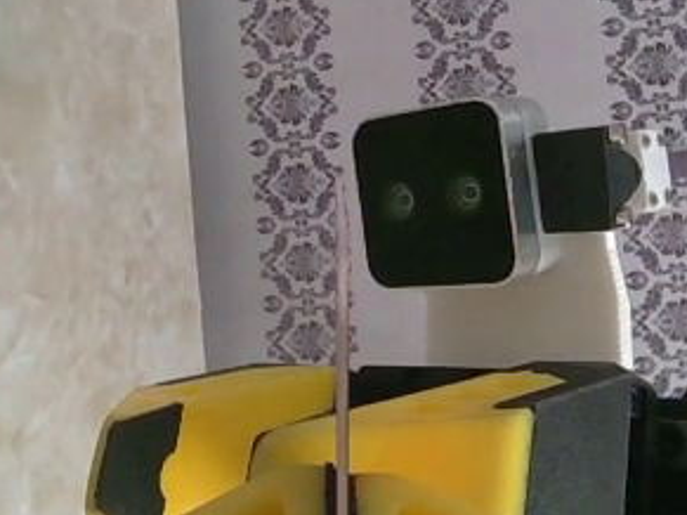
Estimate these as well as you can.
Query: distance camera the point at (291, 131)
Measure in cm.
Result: 70.2 centimeters
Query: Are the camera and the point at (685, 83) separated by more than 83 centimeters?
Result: no
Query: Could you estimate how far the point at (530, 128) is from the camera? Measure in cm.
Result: 20.8 centimeters
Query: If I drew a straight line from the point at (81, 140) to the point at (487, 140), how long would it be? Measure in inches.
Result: 14.4 inches
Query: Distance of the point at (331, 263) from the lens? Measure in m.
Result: 0.702 meters
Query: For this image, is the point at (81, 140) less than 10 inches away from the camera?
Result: no
